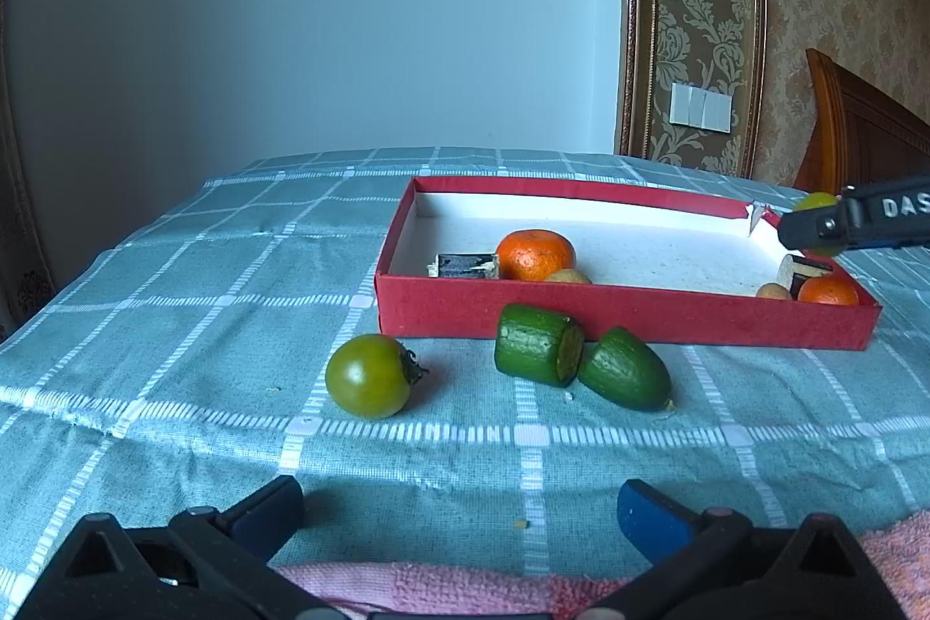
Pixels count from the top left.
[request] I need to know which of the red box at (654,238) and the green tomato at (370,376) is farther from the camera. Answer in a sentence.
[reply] When the red box at (654,238) and the green tomato at (370,376) are compared by camera distance, the farther is the red box.
